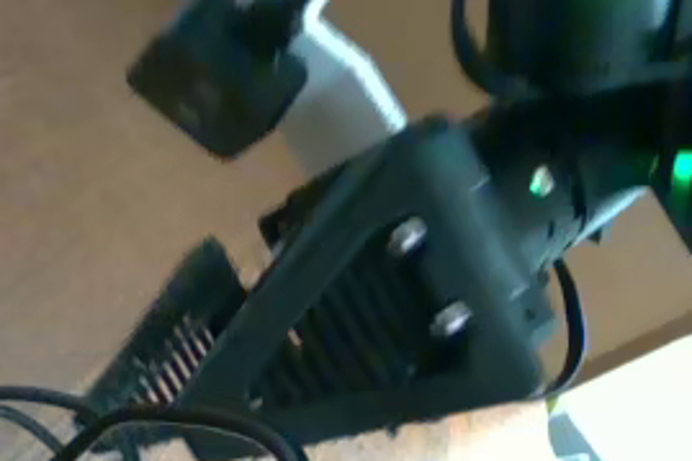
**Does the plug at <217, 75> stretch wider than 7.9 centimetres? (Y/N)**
N.

